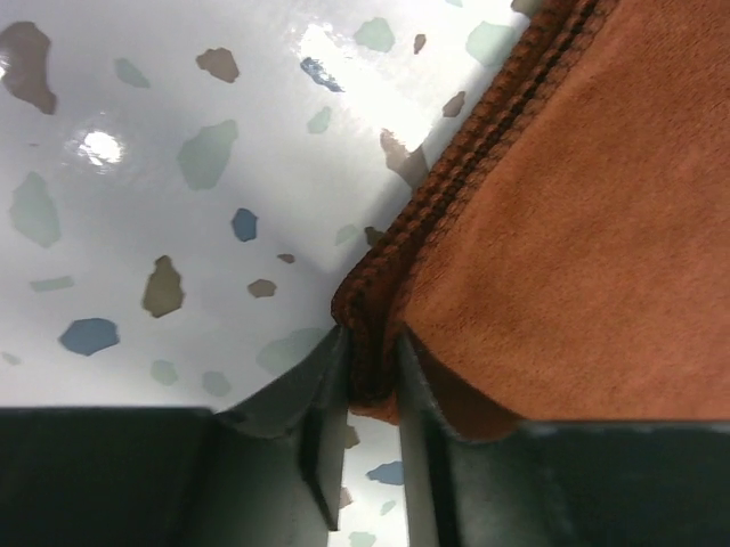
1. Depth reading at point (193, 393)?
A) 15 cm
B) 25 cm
A) 15 cm
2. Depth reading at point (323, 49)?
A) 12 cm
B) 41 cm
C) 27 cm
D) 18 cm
A) 12 cm
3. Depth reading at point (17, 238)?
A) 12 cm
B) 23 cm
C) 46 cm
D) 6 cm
A) 12 cm
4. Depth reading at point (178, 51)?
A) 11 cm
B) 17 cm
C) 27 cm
A) 11 cm
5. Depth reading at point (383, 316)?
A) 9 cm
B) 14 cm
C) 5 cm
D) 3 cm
B) 14 cm
